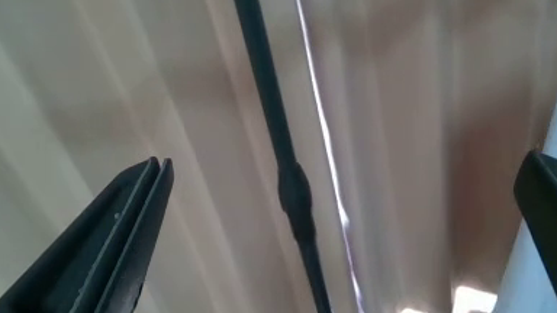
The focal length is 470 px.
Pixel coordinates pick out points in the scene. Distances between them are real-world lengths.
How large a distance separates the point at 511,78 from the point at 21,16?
0.731m

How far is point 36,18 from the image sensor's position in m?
0.623

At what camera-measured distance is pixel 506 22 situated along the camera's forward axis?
736 millimetres

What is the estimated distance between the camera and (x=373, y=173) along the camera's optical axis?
33.44 inches

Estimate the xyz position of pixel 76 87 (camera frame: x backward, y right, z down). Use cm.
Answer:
(-68.3, -27.9, -9.5)

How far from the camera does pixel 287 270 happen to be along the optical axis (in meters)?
1.006

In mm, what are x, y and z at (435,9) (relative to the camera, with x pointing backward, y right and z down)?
(-696, 230, -215)

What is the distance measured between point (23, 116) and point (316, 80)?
1.369ft

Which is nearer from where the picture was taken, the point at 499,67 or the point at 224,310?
the point at 499,67

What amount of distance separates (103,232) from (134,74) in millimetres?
625

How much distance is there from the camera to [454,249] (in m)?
0.983

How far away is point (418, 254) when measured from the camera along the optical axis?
38.46 inches

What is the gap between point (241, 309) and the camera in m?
1.032

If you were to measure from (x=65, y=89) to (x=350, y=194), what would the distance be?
0.488m

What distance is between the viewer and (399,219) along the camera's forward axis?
920 millimetres

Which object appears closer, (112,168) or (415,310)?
(112,168)

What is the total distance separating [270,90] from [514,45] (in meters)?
0.534

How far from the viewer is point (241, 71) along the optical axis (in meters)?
0.737

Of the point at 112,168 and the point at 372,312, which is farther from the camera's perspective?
the point at 372,312

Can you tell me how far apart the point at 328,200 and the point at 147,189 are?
0.751m

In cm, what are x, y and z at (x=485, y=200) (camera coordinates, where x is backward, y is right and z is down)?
(-92.2, 41.3, 8.8)

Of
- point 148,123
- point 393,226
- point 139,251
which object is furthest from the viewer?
point 393,226

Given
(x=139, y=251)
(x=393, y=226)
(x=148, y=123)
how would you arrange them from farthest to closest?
(x=393, y=226)
(x=148, y=123)
(x=139, y=251)
